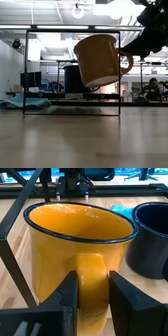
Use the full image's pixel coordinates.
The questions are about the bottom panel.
distance camera to the point at x=137, y=240 ... 0.225 m
the point at x=134, y=178 distance from the point at x=79, y=311 ... 3.329 m
the point at x=1, y=210 ↔ the point at x=67, y=182 distance ... 0.257 m
